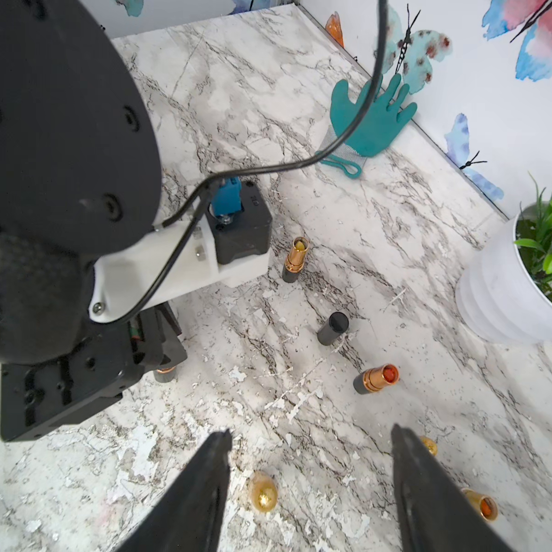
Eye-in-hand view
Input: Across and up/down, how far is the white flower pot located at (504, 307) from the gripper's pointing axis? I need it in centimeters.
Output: In the tool frame, pointing the fingers straight at the white flower pot located at (504, 307) calls for a shift of 19.4 cm right and 7.3 cm down.
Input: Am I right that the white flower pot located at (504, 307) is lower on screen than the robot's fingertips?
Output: No.
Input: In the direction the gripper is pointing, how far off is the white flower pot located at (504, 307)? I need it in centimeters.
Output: 19.4 cm.
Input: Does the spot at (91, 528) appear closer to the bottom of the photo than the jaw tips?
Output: Yes.
